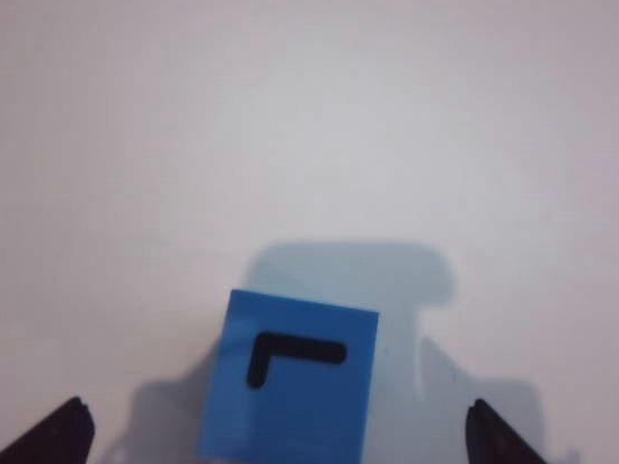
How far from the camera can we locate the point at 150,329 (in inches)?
8.50

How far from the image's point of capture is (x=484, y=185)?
0.753 ft

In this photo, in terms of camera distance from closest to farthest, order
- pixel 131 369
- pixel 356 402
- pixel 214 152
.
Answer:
pixel 356 402, pixel 131 369, pixel 214 152

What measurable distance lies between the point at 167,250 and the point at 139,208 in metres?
0.023

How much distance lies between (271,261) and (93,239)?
0.077m

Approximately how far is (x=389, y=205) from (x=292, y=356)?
92mm

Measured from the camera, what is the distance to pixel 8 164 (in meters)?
0.234

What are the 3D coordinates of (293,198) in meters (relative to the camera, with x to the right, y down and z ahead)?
(-0.007, -0.015, 0.229)

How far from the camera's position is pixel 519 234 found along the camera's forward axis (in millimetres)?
224

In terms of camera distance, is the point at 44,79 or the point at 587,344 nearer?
the point at 587,344

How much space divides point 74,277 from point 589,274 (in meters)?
0.220

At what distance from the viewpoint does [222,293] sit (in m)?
0.219

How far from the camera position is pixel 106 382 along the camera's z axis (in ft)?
0.692

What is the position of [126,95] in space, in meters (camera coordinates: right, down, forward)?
(-0.085, -0.064, 0.241)

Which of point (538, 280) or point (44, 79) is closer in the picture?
point (538, 280)

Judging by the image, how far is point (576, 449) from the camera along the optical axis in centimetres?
20.3

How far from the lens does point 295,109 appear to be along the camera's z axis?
23.9 centimetres

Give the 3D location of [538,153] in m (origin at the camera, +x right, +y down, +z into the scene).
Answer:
(0.106, -0.036, 0.233)

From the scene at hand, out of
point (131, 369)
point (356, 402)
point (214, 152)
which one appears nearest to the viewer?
point (356, 402)

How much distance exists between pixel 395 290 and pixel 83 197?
14.2cm

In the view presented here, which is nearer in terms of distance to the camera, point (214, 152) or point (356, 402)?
point (356, 402)

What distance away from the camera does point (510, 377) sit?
0.210 metres

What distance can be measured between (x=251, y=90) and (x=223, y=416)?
148mm
